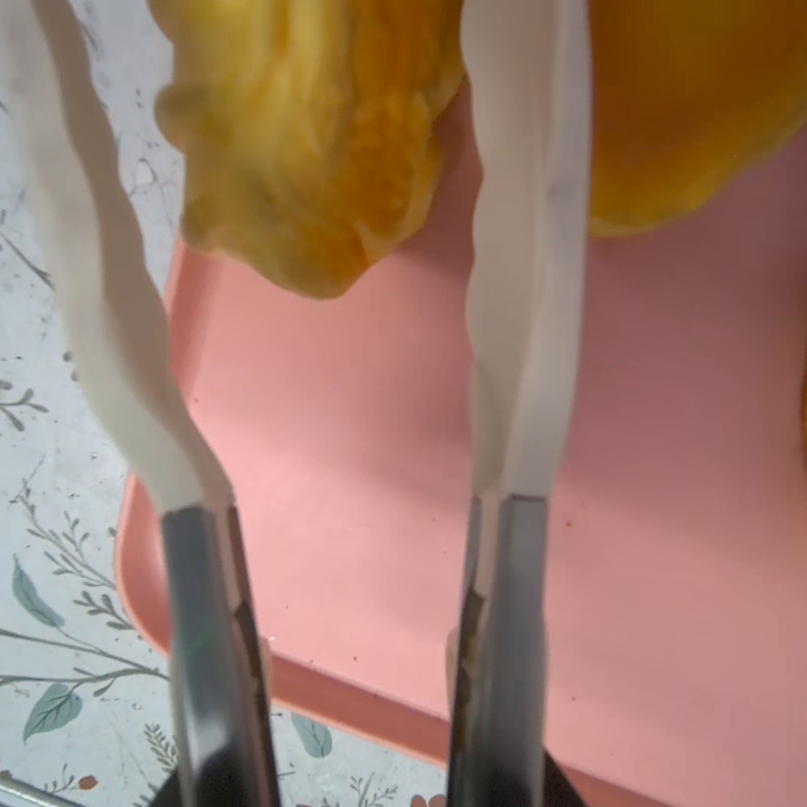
[INFO] gripper nearer the ragged orange pastry at (299, 106) vs the pink tray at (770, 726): the ragged orange pastry
